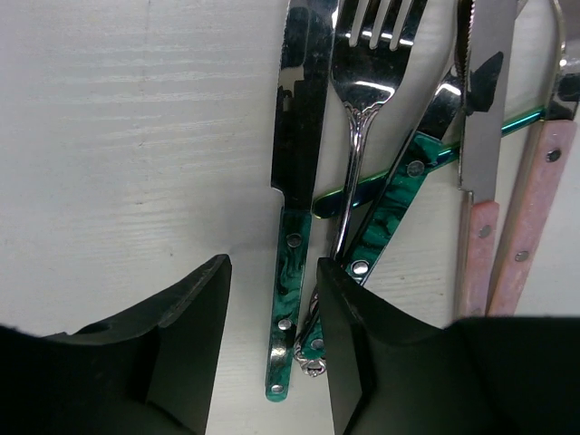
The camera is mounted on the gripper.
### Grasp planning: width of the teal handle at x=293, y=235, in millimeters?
12 millimeters

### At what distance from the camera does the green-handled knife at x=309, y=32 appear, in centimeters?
11.5 centimeters

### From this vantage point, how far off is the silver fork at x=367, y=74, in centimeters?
12.2 centimeters

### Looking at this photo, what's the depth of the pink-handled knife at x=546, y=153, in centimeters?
13.3 centimeters

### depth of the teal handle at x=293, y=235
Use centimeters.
14.7 centimeters

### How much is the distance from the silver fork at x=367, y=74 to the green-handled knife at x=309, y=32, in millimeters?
24 millimeters

